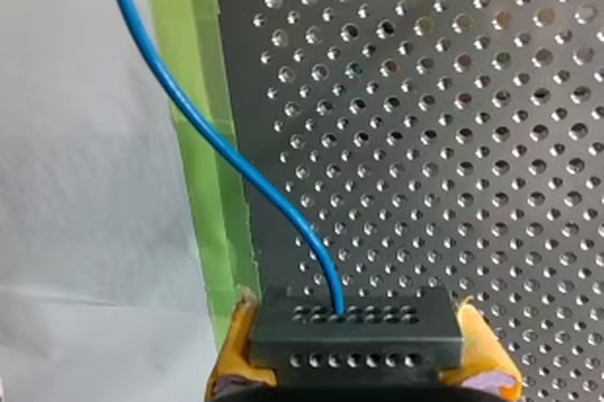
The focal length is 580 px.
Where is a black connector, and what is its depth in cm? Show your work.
Pixel: (359, 324)
Opposite edges: (252, 336), (460, 336)
Size in the image = 460 - 252 = 208 px
True size: about 3.9 cm
Distance = focal length * true size / size in the image = 580 * 3.9 / 208 = 10.9 cm
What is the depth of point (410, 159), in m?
0.350
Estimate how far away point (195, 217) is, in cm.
40.4
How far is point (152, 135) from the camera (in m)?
0.383
